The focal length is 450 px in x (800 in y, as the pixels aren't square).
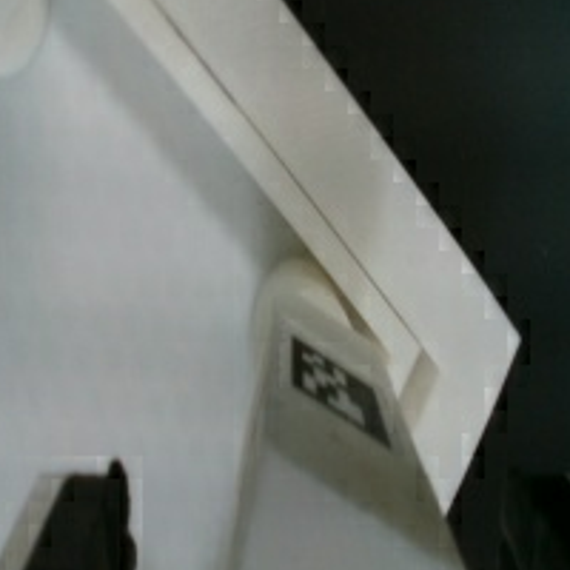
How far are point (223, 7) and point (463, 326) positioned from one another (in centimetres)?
9.2

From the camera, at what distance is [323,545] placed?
0.065 m

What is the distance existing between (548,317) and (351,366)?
0.115m

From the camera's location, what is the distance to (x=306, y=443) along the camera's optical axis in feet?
0.231

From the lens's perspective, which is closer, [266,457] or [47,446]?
[266,457]

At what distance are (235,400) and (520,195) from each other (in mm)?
116

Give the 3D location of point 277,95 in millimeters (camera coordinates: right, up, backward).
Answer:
(-2, 30, -127)

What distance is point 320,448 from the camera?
0.071m

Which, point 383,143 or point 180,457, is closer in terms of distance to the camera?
point 383,143

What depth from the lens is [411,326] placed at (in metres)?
0.142

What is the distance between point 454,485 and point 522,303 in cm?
5.7

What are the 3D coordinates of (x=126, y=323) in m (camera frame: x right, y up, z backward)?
(-0.054, -0.007, -0.154)

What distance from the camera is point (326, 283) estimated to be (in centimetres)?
14.6

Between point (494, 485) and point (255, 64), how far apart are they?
13.9 cm

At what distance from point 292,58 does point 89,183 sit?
2.81 inches

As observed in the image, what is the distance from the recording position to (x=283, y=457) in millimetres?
65

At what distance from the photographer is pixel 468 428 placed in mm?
149

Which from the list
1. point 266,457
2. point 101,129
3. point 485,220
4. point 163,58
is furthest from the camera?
point 485,220

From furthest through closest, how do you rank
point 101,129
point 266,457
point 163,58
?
1. point 101,129
2. point 163,58
3. point 266,457

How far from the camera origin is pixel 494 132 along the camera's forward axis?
16.7 cm

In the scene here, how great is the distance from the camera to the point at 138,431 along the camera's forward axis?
16.0 centimetres

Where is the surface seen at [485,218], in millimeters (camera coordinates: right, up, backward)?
(76, 14, -171)

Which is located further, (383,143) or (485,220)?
(485,220)
